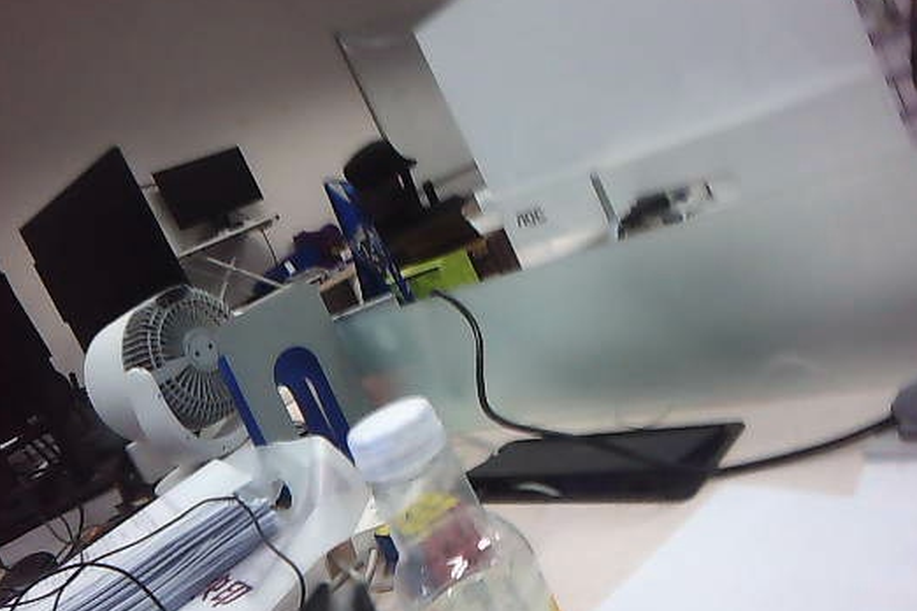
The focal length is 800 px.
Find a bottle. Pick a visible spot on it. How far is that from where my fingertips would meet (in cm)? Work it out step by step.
Where the fingertips would meet: at (339, 592), depth ≈ 9.6 cm
Bottle: at (475, 583), depth ≈ 33.0 cm
Forward = object depth − fingertip depth = 33.0 − 9.6 = 23.4 cm
Right of the fingertips ≈ 3.4 cm
Down from the fingertips ≈ 8.7 cm
Distance = √(forward² + right² + down²) = √(23.4² + 3.4² + 8.7²) = 25.2 cm
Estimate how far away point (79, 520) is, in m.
1.229
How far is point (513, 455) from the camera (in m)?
0.765
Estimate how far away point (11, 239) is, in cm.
365.4
